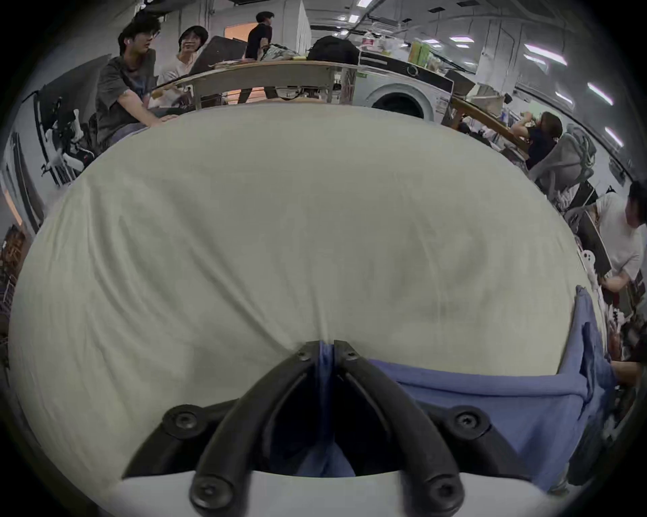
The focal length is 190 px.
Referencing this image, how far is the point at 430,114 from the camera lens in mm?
823

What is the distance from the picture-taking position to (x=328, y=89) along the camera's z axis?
0.782m

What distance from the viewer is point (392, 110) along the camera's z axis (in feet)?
2.805
